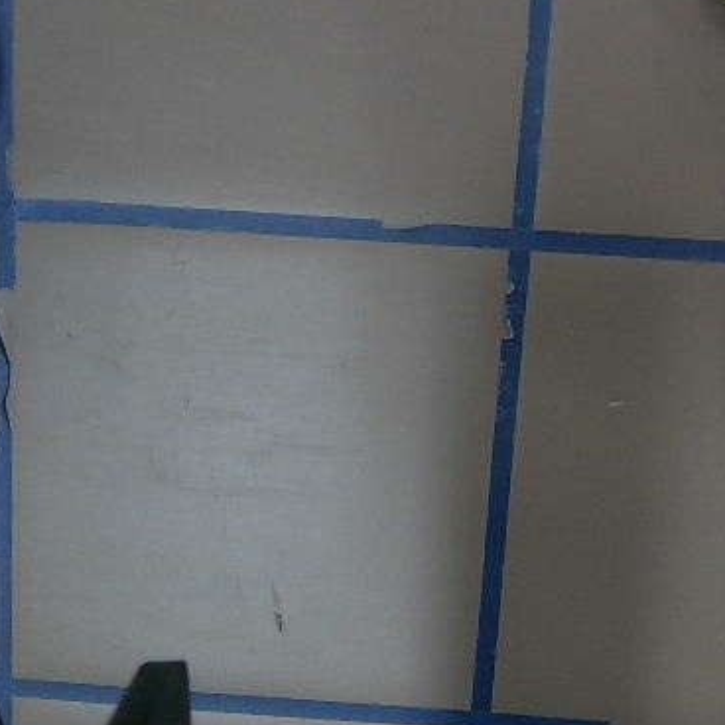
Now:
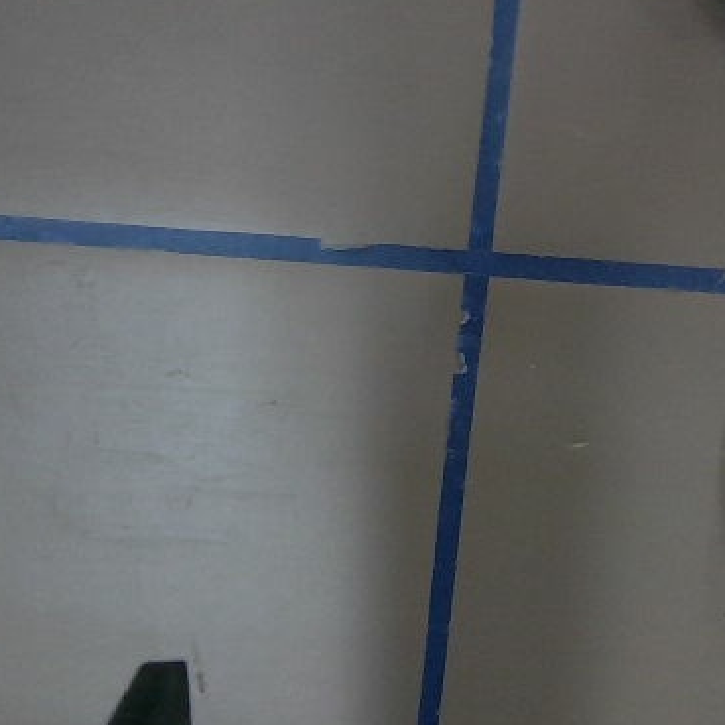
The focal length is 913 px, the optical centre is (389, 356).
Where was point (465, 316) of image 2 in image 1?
[511, 286]
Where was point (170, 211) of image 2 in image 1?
[252, 198]
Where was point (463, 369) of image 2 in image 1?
[511, 334]
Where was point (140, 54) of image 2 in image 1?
[228, 63]
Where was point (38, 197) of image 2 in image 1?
[140, 188]
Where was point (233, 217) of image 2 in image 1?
[307, 202]
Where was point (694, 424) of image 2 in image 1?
[719, 382]
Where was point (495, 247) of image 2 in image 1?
[536, 225]
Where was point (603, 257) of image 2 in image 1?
[633, 231]
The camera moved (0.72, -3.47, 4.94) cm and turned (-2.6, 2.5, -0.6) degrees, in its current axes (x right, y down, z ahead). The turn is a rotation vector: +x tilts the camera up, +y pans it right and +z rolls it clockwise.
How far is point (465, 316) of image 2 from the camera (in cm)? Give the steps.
Match in image 1: (511, 286)
Lens distortion: small
Corrected for the turn = (511, 286) rotated by (2.6, -2.5, 0.6) degrees = (472, 246)
Disparity in y = 246 - 316 = -70 px
Pixels from centre = 246 - 356 = -110 px
Depth = (focal length × move down - pixels from centre × move ahead) / disparity = (913 × (-3.47) - (-110) × 4.94) / (-70) = (-3168.11 - (-543.4)) / (-70) = -2624.71 / (-70) = 37.5 cm
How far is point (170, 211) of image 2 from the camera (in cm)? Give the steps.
Match in image 1: (252, 198)
Lens distortion: small
Corrected for the turn = (252, 198) rotated by (2.6, -2.5, 0.6) degrees = (211, 152)
Disparity in y = 152 - 211 = -59 px
Pixels from centre = 152 - 356 = -204 px
Depth = (focal length × move down - pixels from centre × move ahead) / disparity = (913 × (-3.47) - (-204) × 4.94) / (-59) = (-3168.11 - (-1007.76)) / (-59) = -2160.35 / (-59) = 36.6 cm
